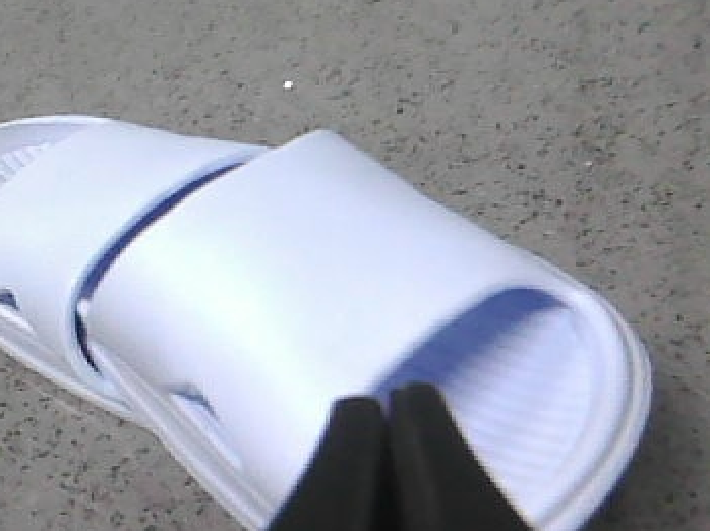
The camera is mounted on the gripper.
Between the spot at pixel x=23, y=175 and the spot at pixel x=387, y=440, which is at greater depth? spot at pixel x=23, y=175
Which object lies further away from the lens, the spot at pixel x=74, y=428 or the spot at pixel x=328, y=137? spot at pixel x=74, y=428
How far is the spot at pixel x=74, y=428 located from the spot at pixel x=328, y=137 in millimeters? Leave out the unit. 140
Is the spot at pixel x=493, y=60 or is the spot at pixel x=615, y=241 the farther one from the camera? spot at pixel x=493, y=60
